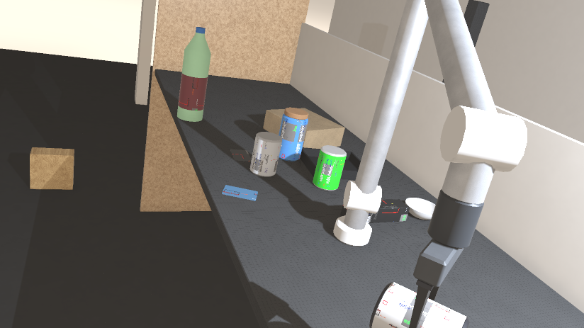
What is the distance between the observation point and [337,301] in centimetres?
85.6

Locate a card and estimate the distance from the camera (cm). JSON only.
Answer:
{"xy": [241, 155], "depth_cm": 141.0}

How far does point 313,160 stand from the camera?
4.882ft

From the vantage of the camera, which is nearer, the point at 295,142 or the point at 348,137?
the point at 295,142

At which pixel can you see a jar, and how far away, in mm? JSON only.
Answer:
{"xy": [293, 133], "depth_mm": 1407}

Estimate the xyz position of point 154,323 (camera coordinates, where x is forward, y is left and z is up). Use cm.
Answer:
(175.8, 52.0, -60.1)

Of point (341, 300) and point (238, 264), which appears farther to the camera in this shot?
point (238, 264)

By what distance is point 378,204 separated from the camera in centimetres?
102.0

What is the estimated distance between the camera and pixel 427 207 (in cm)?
129.7

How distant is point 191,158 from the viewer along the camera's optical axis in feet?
4.486

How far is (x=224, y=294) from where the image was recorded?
1993 millimetres

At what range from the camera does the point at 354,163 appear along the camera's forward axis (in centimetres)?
152.7

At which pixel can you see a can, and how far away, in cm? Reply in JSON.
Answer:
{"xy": [329, 168], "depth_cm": 127.2}

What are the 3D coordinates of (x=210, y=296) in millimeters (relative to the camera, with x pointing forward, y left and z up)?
(1962, 344, -557)

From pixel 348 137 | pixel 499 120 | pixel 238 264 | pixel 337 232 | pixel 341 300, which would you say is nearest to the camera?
pixel 499 120

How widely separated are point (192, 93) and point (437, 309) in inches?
46.45

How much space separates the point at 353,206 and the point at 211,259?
1.335 metres

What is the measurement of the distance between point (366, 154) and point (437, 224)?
0.445 meters

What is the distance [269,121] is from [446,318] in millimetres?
1161

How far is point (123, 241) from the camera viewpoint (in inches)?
86.25
